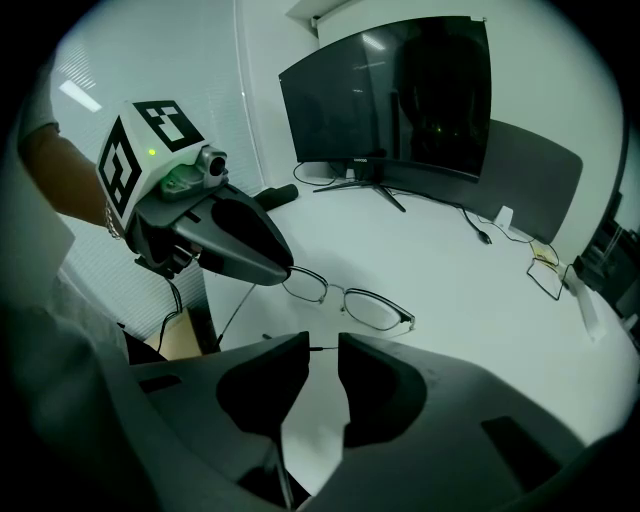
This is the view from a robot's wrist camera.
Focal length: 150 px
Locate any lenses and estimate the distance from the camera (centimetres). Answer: 376,308, 17.1 cm
